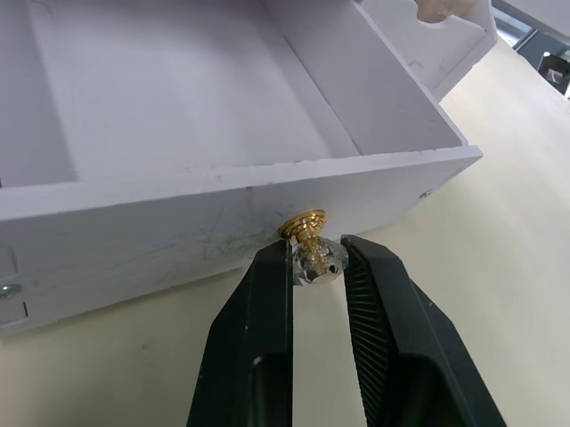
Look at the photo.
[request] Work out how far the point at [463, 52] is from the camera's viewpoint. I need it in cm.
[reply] ~21.8 centimeters
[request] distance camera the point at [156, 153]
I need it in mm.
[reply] ~122 millimeters
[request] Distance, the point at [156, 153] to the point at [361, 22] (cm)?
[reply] ~10.6 centimeters
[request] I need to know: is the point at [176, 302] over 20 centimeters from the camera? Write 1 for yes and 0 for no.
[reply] 0
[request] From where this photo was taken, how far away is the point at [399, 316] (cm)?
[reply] ~6.4 centimeters
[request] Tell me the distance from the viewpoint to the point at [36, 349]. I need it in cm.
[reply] ~7.8 centimeters
